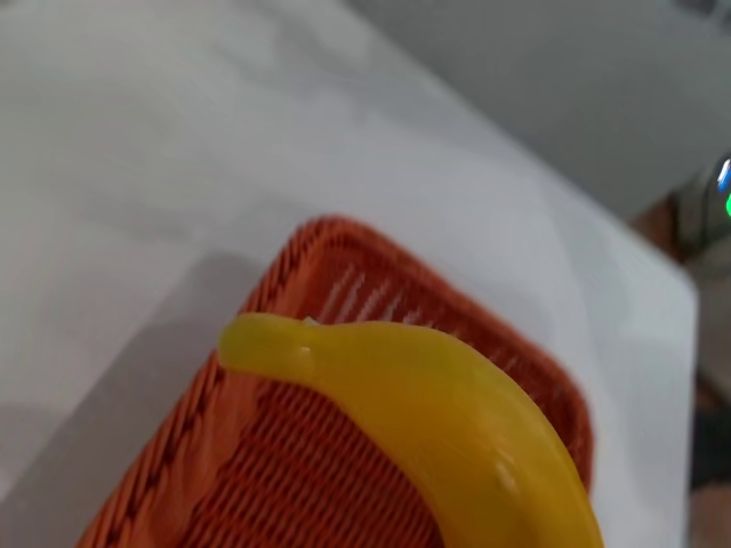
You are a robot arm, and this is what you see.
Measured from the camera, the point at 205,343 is 41 centimetres away.
